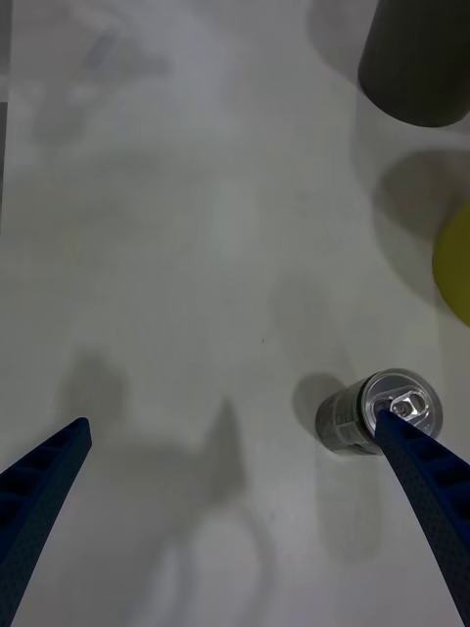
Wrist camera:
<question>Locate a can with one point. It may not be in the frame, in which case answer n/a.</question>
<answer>354,415</answer>
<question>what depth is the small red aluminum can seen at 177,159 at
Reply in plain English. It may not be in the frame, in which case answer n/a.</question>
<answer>n/a</answer>
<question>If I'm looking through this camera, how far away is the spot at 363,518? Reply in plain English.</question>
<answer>That's 30.4 cm.</answer>
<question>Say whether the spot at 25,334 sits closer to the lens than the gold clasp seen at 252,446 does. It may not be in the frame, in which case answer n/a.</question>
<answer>n/a</answer>
